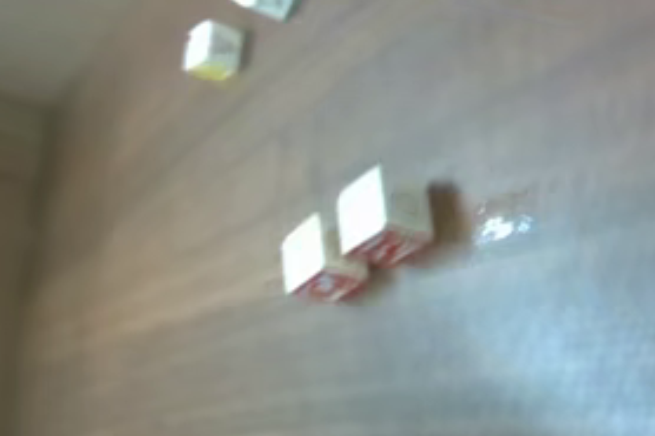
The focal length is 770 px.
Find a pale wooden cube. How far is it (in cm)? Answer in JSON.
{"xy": [213, 43], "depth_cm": 54.4}
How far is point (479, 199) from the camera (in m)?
0.325
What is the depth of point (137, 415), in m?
0.597
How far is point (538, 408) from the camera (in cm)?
28.0
